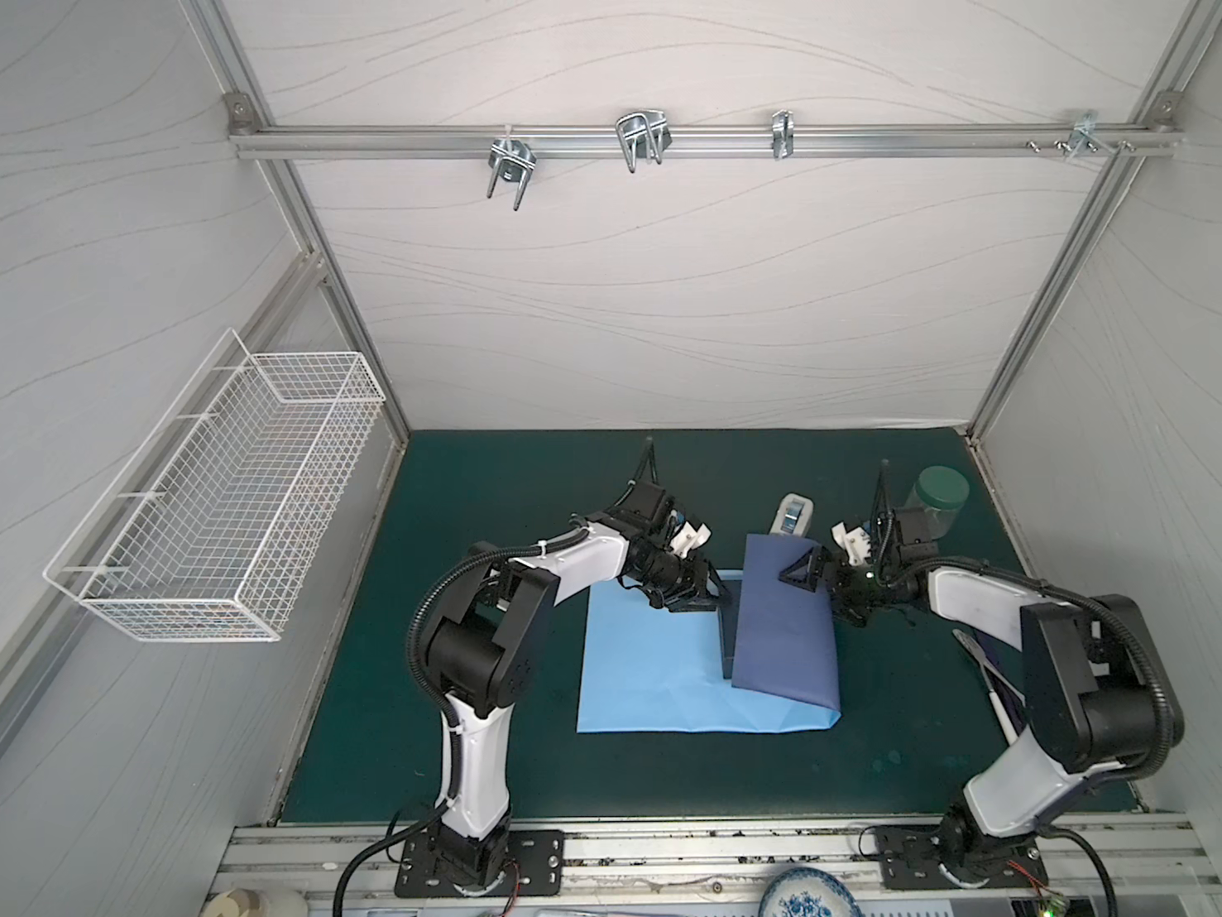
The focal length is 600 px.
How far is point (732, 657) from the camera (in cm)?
85.2
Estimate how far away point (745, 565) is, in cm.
95.5
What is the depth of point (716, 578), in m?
0.900
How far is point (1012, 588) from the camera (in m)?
0.597
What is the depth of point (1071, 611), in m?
0.534
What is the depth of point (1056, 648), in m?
0.494
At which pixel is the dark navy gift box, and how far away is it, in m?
(728, 611), 0.913 m
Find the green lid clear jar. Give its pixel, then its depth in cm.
(941, 492), 100.9 cm
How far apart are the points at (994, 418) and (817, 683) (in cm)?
72.9
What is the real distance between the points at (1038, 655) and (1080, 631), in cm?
6.1
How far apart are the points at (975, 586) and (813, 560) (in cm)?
25.6
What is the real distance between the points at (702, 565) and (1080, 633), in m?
0.462
